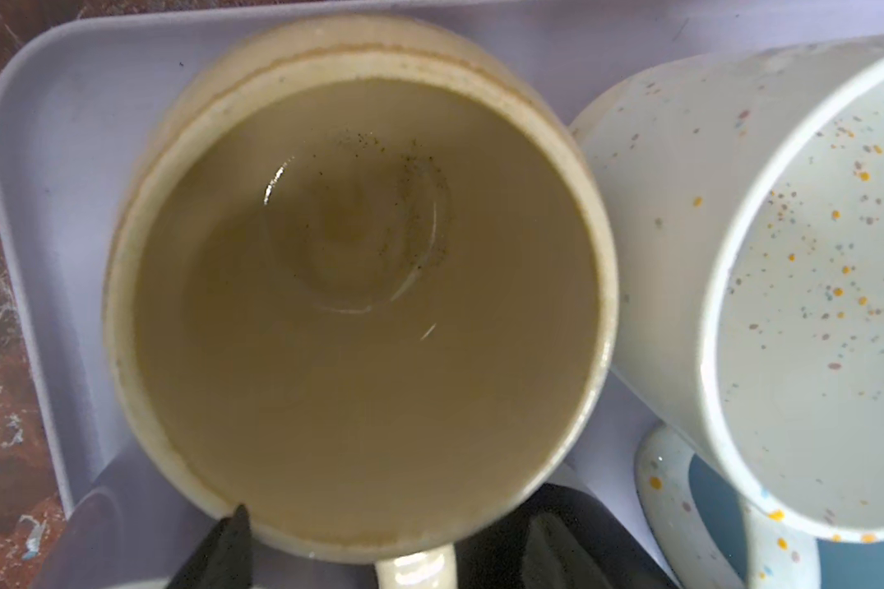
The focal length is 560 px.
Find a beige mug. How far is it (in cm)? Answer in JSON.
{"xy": [404, 261], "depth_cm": 16.5}
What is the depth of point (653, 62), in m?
0.178
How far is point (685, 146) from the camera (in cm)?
10.7
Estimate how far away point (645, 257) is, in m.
0.106
